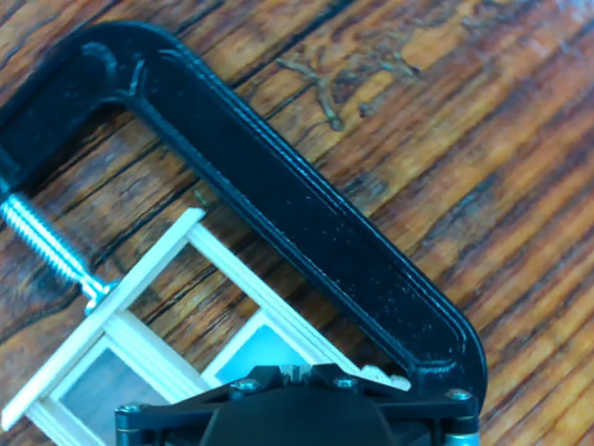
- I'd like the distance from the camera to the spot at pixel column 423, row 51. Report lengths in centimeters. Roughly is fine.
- The camera is 32 centimeters from the spot at pixel column 423, row 51.
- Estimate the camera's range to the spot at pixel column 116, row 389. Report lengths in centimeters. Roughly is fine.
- The camera is 31 centimeters from the spot at pixel column 116, row 389.
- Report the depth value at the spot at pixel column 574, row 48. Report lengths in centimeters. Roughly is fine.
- The camera is 32 centimeters from the spot at pixel column 574, row 48.
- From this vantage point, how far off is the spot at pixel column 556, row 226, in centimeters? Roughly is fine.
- It's about 32 centimeters away.
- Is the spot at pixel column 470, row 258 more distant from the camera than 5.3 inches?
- yes
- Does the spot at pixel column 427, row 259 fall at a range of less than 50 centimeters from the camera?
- yes
